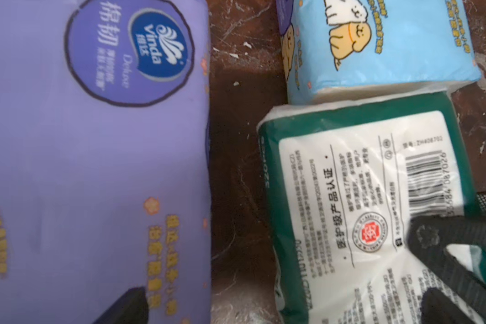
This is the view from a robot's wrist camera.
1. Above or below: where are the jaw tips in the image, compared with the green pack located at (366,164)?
below
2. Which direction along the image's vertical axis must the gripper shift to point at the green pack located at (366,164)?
up
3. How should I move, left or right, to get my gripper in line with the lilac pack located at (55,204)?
left
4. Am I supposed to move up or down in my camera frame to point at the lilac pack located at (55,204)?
up
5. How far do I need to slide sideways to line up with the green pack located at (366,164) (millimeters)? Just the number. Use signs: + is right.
+35
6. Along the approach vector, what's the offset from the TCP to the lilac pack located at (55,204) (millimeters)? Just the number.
18
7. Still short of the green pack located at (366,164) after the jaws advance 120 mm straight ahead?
no
